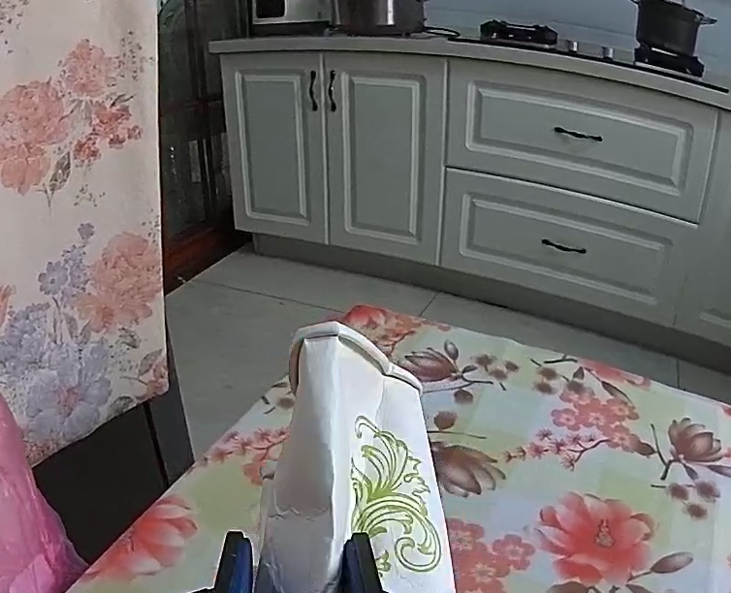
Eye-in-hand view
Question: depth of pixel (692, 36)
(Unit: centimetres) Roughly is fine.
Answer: 144 cm

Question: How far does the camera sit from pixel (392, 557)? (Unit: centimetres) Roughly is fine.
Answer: 12 cm

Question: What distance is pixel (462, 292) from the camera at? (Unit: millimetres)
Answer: 1862 mm

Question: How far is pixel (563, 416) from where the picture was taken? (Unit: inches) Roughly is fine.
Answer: 16 in

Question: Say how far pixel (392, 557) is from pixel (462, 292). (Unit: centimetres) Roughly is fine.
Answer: 177 cm

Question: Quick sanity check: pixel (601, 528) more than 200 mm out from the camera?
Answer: yes

